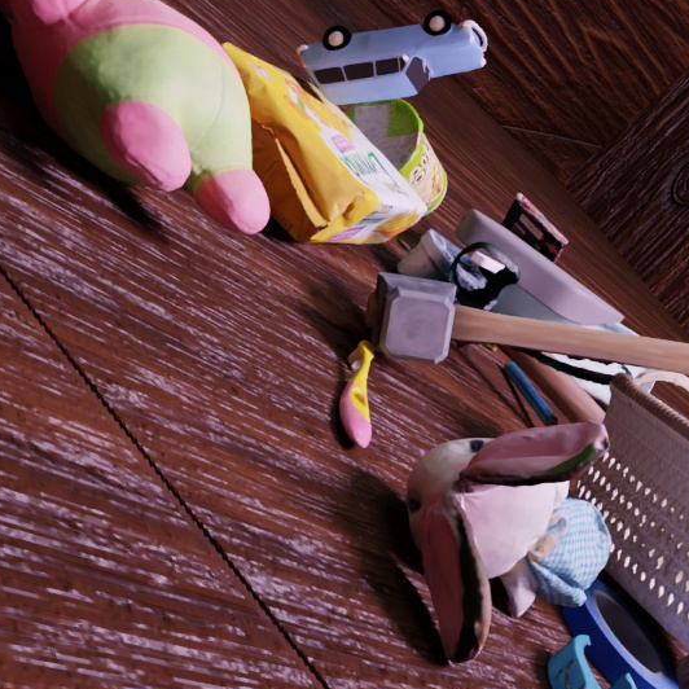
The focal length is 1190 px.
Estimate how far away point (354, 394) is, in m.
0.698
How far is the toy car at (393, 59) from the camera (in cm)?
96.8
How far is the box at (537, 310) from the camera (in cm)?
121.4
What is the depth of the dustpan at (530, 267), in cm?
114.1
